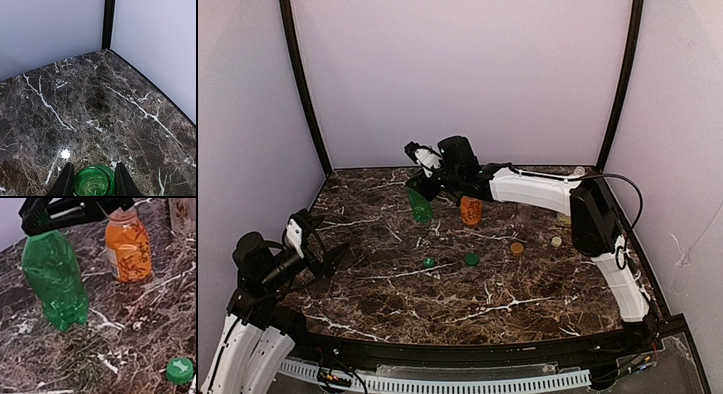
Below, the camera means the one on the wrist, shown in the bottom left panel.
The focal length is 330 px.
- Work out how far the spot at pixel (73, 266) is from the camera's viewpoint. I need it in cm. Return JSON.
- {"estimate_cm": 37.2}
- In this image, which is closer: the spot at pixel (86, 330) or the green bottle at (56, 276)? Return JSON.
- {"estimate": "green bottle at (56, 276)"}
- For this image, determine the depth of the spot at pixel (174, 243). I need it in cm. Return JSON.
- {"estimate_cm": 57.5}
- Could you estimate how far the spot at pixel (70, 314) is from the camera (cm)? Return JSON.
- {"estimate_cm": 42.2}
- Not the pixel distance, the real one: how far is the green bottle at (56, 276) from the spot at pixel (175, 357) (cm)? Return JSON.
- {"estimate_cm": 16.8}
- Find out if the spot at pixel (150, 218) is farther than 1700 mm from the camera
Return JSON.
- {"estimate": false}
